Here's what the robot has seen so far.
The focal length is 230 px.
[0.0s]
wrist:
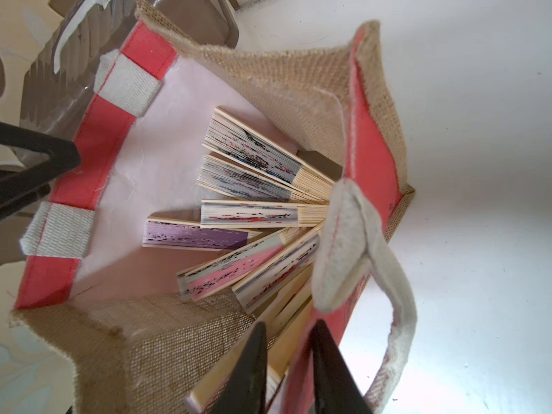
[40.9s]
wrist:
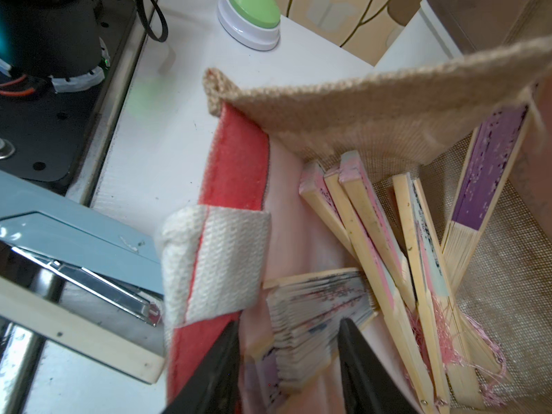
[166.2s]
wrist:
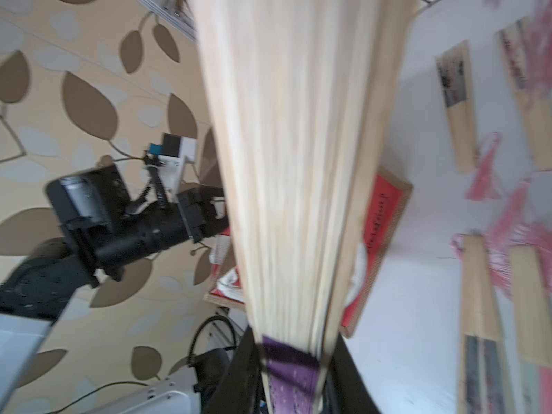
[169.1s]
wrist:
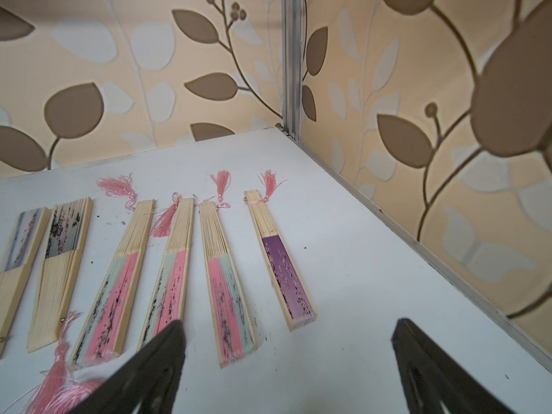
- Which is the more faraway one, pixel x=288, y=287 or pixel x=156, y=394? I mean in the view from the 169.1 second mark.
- Pixel x=288, y=287
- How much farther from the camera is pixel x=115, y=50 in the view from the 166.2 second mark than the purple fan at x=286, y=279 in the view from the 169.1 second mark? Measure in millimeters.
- 344 millimeters
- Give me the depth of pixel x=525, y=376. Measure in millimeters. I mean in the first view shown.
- 203 millimeters
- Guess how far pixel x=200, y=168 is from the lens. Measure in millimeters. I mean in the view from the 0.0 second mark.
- 229 millimeters
